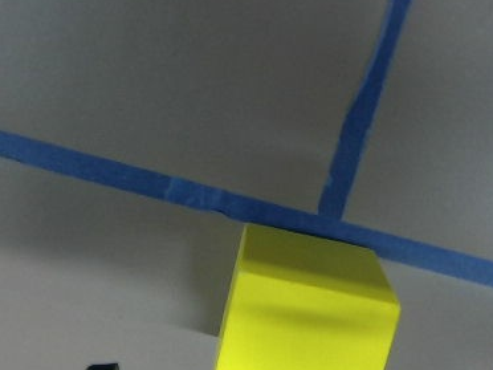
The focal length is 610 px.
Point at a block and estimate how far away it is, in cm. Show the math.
Position in the image: (313, 309)
Edge pixels: (223, 319), (387, 354)
Size in pixels = sqrt((387 - 223)^2 + (354 - 319)^2) = 168 px
True size ≈ 5.0 cm
Depth = focal length * true size / size in pixels = 610 * 5.0 / 168 = 18.2 cm
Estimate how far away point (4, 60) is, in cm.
21.9
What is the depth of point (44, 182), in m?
0.23
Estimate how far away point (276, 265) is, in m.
0.19
